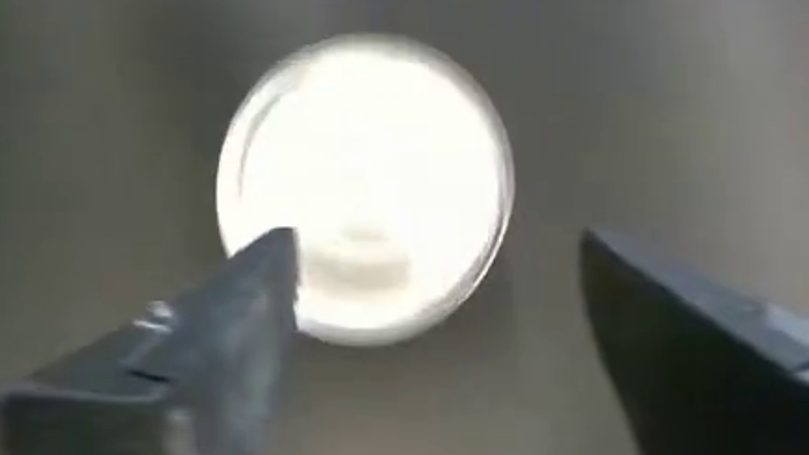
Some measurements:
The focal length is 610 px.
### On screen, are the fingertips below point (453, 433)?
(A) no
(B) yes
A

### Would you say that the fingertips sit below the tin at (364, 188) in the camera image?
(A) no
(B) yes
B

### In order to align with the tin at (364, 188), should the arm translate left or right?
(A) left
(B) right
A

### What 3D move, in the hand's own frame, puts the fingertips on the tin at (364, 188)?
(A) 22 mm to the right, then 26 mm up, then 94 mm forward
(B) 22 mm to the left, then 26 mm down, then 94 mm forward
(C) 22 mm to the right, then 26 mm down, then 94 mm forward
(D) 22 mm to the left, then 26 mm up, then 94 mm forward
B

